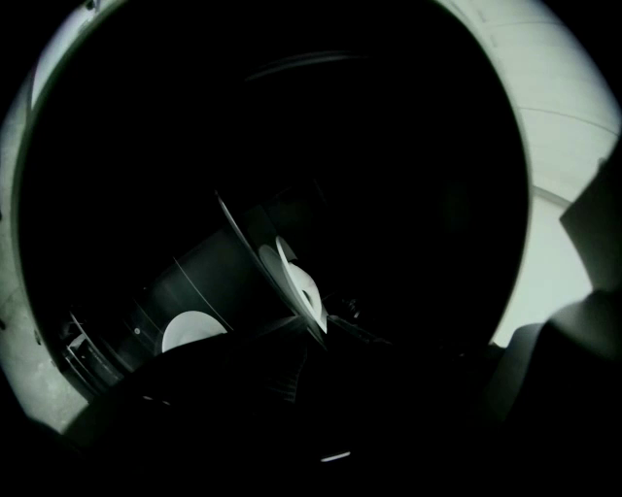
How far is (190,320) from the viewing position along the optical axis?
0.598ft

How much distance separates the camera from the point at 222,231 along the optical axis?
0.251 metres

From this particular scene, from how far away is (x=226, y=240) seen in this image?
0.842ft

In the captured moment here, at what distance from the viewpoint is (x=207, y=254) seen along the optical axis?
25.2 cm

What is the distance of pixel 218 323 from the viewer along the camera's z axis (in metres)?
0.247

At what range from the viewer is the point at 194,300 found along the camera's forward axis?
26.0 cm

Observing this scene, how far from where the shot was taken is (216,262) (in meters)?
0.259
